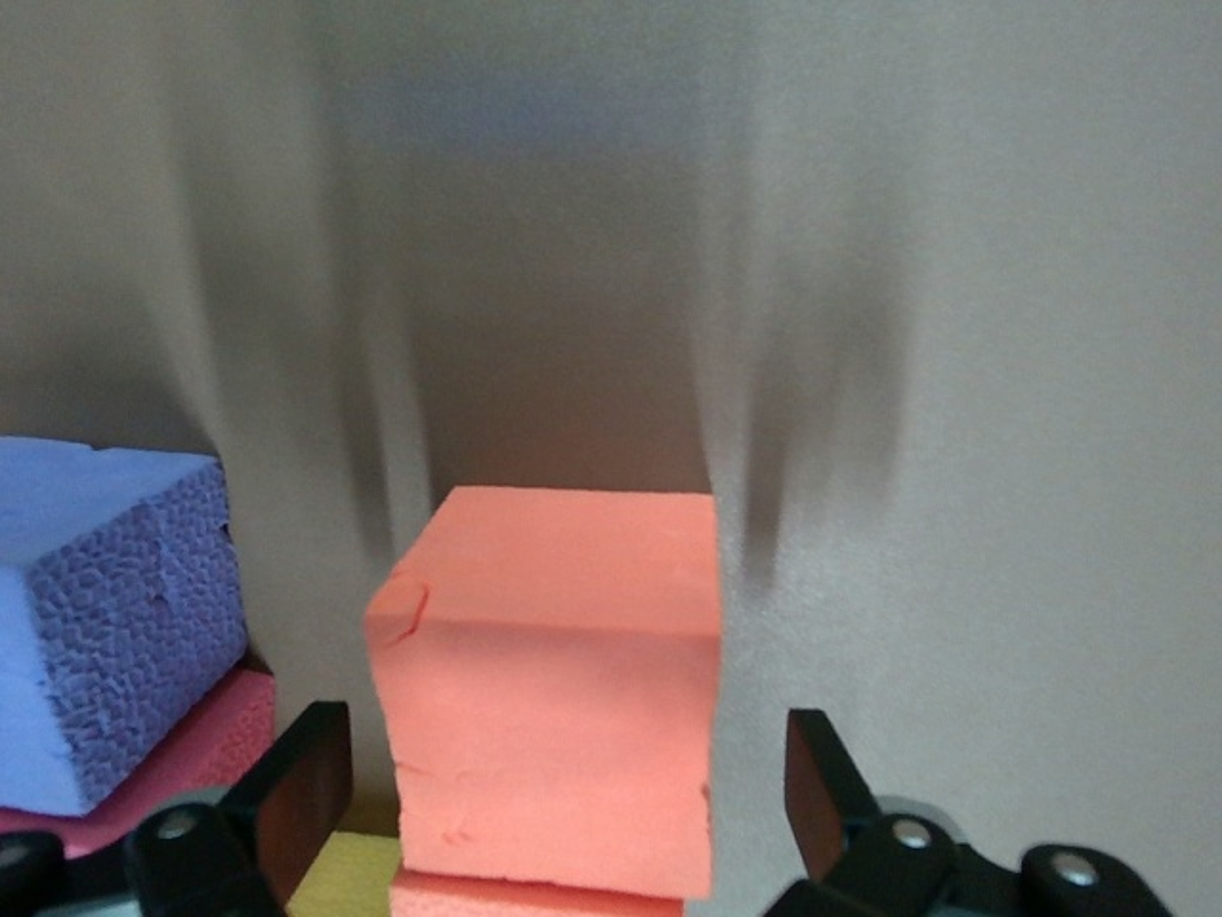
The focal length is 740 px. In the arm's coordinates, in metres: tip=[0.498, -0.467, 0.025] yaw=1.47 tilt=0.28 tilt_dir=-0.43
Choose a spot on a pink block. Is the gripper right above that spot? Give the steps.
Pink block: at (545, 629)
Going straight down, the gripper lands at: (570, 746)
Offset right in the image ≈ 0.002 m
Offset up in the image ≈ 0.049 m
Image right, in the arm's axes = (cos(yaw), sin(yaw)) = (cos(1.47), sin(1.47)) = (0.101, 0.995)
Image up, in the arm's axes = (-sin(yaw), cos(yaw)) = (-0.995, 0.101)
Move = offset right * image right + offset up * image up = 0.002 * (0.101, 0.995) + 0.049 * (-0.995, 0.101) = (-0.049, 0.007) m
Goal = tip + move = (0.498, -0.467) + (-0.049, 0.007) = (0.449, -0.460) m
Distance to move = sqrt((-0.049)^2 + 0.007^2) = 0.049 m
Lined up (within 0.02 m)? 0.049 >= 0.02, so no
